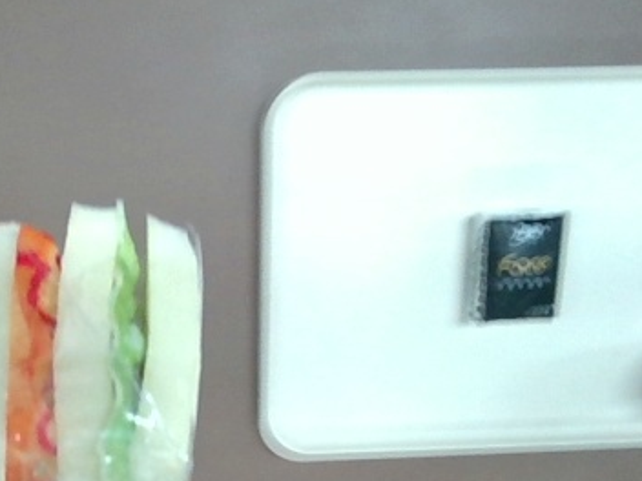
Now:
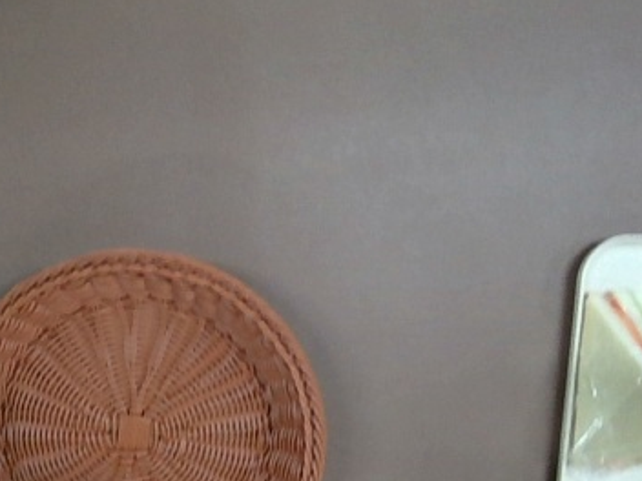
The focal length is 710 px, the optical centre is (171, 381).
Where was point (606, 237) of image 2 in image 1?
[293, 77]
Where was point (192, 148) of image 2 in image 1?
out of view
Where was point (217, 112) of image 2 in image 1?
out of view
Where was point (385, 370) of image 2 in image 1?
hidden
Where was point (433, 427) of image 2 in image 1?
hidden
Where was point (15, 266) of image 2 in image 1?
out of view
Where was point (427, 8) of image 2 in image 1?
out of view
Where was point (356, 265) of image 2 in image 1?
out of view
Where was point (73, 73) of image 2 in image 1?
out of view
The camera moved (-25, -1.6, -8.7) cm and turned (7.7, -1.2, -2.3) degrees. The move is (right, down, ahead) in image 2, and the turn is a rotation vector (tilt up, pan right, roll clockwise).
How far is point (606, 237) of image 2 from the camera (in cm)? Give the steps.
Match in image 1: (293, 77)
Lens distortion: small
With the camera's turn undone = (293, 77) rotated by (-7.7, 1.2, 2.3) degrees = (312, 189)
Shift in x = 312 - 606 = -294 px
Pixels from centre = 312 - 171 = 141 px
Depth = (focal length × move right - pixels from centre × move ahead) / shift = (710 × (-25) - 141 × (-8.7)) / (-294) = (-17750 - (-1226.7)) / (-294) = -16523.3 / (-294) = 56.2 cm
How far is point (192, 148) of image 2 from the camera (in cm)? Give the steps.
Match in image 1: out of view, so can't triangulate
Depth ≈ 55.7 cm
